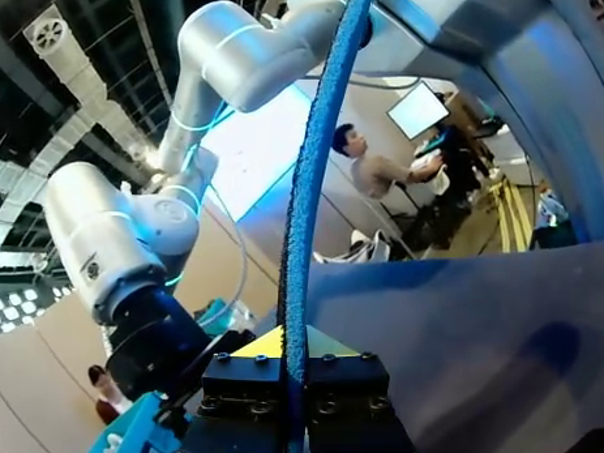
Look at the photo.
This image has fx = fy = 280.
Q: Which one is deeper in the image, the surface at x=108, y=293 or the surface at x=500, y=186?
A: surface at x=500, y=186
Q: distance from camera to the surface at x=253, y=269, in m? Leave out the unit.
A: 2.31
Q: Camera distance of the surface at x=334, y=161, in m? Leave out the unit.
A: 2.02
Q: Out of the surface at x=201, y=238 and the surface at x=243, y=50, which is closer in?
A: surface at x=243, y=50
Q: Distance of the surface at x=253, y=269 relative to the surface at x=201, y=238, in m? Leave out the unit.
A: 0.53
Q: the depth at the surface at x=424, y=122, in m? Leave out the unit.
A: 2.21
